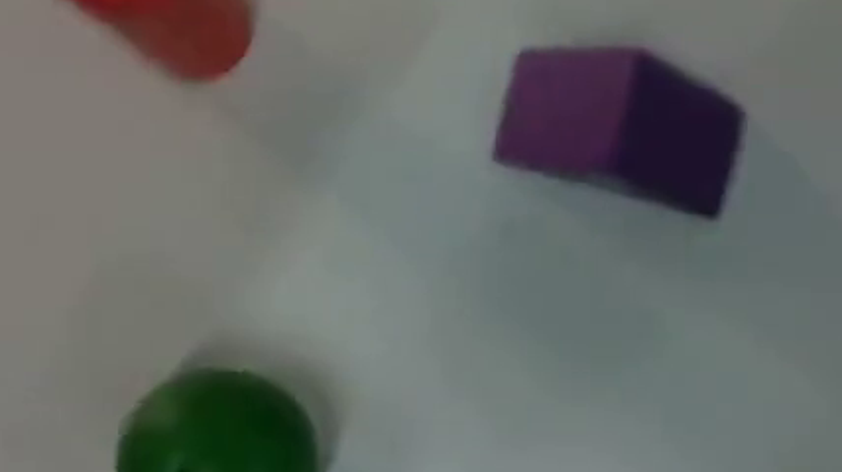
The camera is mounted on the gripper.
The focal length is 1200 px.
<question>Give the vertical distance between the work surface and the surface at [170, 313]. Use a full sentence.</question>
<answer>Measured up from the work surface, the surface at [170, 313] is at 0.0 cm.</answer>
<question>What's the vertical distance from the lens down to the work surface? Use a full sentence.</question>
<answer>The camera is 29.7 cm above the work surface.</answer>
